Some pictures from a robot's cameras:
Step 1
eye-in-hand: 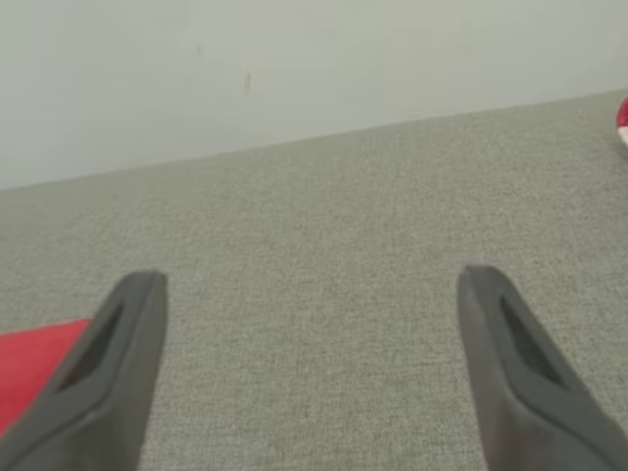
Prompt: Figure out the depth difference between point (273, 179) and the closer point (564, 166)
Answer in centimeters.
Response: 6.1

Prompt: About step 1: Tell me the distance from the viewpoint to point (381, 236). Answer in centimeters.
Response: 33.1

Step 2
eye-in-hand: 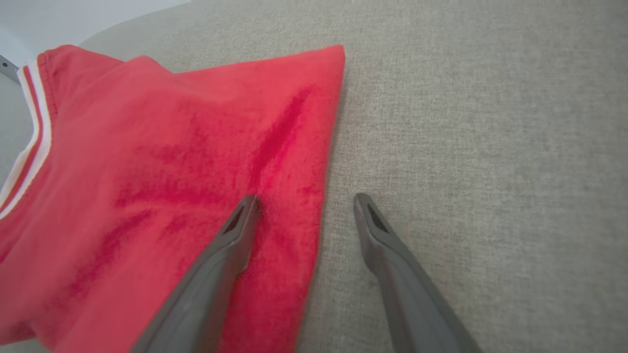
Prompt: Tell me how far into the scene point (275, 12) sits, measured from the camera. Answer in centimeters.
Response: 18.9

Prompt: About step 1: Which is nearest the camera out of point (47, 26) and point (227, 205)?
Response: point (227, 205)

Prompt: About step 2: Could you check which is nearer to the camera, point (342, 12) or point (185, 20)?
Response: point (342, 12)

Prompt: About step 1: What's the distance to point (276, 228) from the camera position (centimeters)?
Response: 35.7

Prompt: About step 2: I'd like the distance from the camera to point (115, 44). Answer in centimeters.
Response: 28.5

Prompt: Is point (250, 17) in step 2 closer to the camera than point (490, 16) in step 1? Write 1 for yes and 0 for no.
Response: 1

